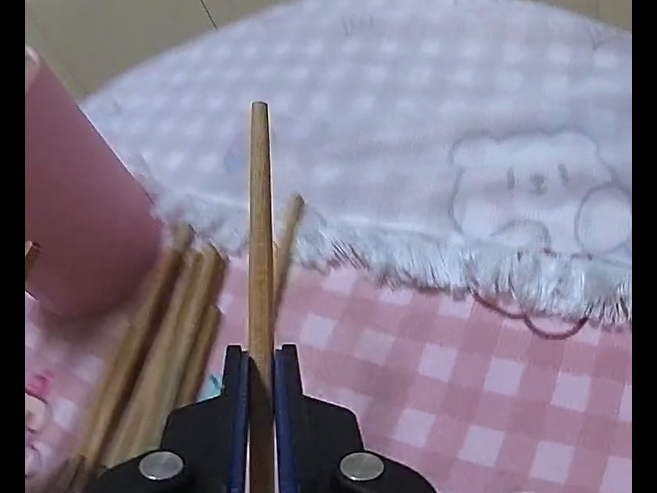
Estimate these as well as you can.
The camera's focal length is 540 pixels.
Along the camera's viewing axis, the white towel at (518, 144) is 0.22 m out.
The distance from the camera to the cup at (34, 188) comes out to 0.19 m.
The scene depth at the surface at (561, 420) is 0.16 m.
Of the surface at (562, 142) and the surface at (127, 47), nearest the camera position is the surface at (562, 142).
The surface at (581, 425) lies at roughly 0.15 m from the camera.
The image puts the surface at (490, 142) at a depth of 0.23 m.
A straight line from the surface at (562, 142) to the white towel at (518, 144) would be 0.02 m long.
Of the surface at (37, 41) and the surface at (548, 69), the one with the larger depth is the surface at (37, 41).
